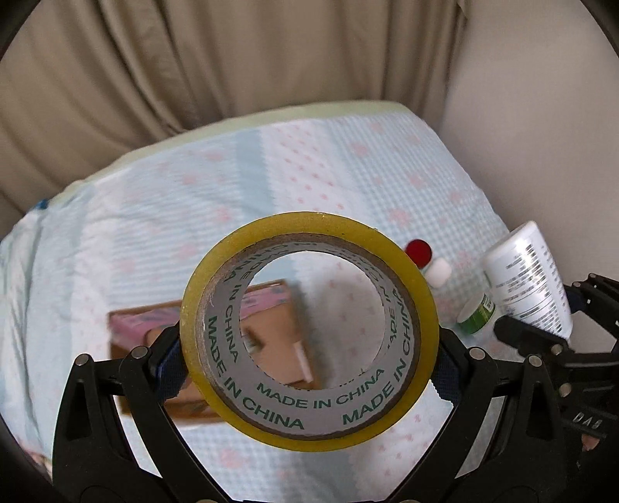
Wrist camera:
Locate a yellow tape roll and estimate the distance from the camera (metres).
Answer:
(x=410, y=267), 0.081 meters
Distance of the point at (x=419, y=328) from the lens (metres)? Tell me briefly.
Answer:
Somewhere near 0.079 meters.
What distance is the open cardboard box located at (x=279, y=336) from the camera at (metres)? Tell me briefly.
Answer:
Depth: 0.359 meters.
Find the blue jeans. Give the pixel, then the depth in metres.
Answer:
I'd need a view that shows the blue jeans, and this one doesn't.
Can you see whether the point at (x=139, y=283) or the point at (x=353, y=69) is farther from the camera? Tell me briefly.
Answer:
The point at (x=353, y=69) is further away.
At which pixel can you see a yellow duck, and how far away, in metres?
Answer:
There isn't a yellow duck in this view.
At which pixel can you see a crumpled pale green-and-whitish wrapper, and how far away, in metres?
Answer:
No crumpled pale green-and-whitish wrapper in view, so I can't say.
